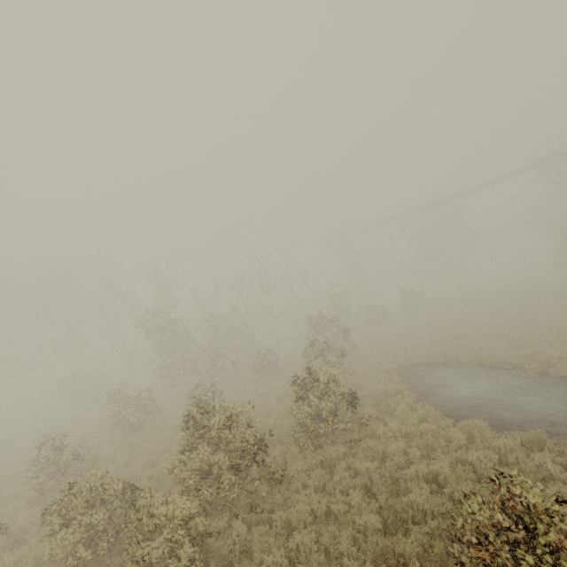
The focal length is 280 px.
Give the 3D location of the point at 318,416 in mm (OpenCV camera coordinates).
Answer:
(1248, 4755, 10109)

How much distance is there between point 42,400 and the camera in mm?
24625

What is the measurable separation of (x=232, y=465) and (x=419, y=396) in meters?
9.32

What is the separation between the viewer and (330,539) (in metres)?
6.73

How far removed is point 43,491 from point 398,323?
89.2ft

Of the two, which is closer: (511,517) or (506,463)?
(511,517)

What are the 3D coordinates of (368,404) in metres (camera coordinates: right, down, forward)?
(3.73, 5.33, 12.49)

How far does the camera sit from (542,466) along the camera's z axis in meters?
7.52

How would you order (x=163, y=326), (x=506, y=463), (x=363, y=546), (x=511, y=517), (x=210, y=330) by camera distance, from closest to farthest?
1. (x=511, y=517)
2. (x=363, y=546)
3. (x=506, y=463)
4. (x=163, y=326)
5. (x=210, y=330)

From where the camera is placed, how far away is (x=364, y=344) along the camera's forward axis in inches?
889

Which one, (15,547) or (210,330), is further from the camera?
(210,330)

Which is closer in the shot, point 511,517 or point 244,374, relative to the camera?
point 511,517

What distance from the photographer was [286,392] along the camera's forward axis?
15.9 metres

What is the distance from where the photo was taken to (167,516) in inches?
245

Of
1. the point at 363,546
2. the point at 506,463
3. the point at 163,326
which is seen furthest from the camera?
the point at 163,326

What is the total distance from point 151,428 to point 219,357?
791 cm

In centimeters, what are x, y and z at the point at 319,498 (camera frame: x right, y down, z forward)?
(98, 588, 776)

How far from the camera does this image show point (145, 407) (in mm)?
15602
